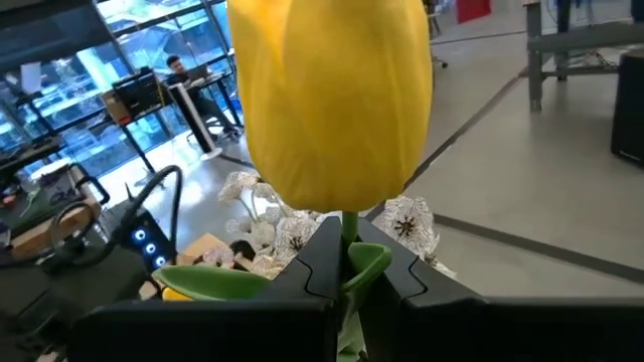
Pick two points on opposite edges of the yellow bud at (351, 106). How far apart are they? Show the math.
Real size ≈ 4.6 cm
Edge pixels: (243, 106), (430, 106)
Size in the image = 430 - 243 = 187 px
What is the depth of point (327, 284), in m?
0.06
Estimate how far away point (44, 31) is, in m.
3.96
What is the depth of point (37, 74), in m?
3.87
